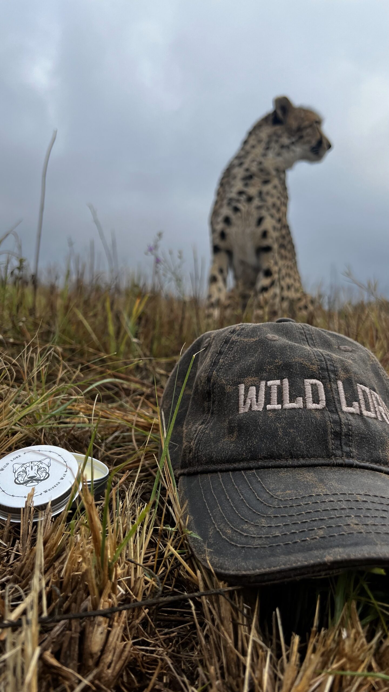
[INFO] range to the point at 339,503: 2.3 ft.
[INFO] the sitting cheetah seen at 264,212 depth: 6.3 ft.
[INFO] greater camera distance (the point at 254,541, the point at 312,132): The point at 312,132.
[INFO] estimated 3D distance, the sitting cheetah seen at 264,212 to the point at 339,503: 4.5 ft.
[INFO] the point at 275,155 observed depth: 6.8 ft.
[INFO] spatial distance the point at 275,155 to the point at 254,541: 5.6 ft.
